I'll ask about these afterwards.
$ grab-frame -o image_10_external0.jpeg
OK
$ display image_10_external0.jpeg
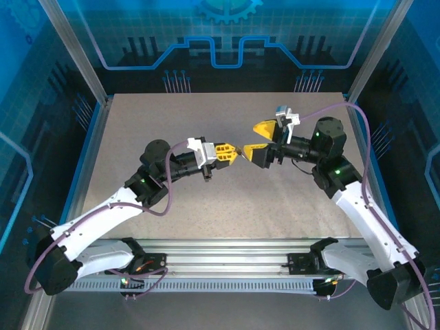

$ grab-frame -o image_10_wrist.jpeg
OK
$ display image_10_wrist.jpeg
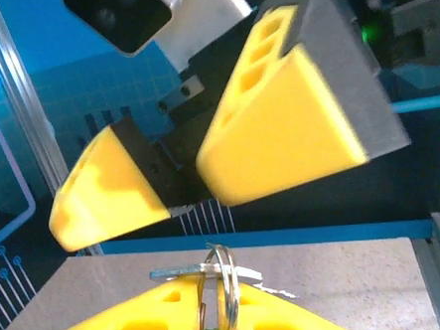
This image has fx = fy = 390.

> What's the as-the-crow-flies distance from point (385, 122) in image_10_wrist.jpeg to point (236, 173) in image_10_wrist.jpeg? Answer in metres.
0.044
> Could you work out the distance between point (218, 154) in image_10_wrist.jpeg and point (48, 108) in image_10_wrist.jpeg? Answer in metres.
0.783
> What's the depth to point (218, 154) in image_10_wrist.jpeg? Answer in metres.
0.101
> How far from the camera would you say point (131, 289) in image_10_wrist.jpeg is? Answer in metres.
0.707
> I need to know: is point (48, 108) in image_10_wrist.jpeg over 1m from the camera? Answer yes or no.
No.
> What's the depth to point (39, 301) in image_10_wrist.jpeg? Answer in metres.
0.740
